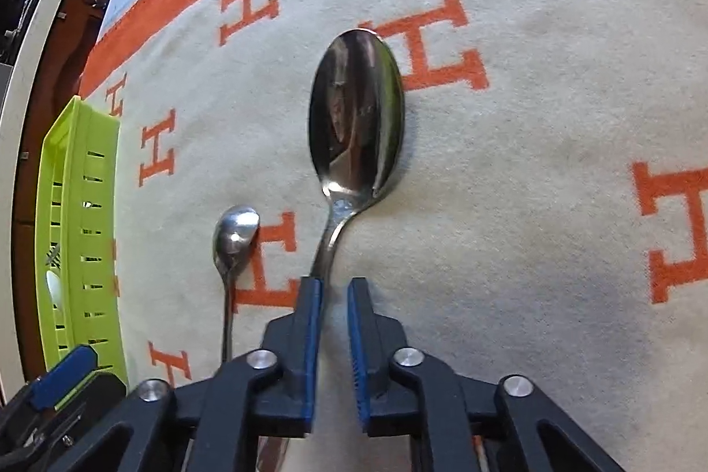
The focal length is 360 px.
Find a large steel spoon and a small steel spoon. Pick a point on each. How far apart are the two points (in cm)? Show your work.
Large steel spoon: at (357, 113), depth ≈ 12.1 cm
Small steel spoon: at (233, 238), depth ≈ 15.9 cm
Difference across the image ≈ 7.2 cm
Depth difference = 15.9 - 12.1 = 3.8 cm
Straight-line distance = √(difference across the image² + depth difference²) = √(7.2² + 3.8²) = 8.1 cm
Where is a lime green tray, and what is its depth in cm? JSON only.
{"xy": [78, 177], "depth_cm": 21.7}
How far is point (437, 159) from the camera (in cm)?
11.8
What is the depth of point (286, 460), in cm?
13.7
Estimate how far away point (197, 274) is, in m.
0.178
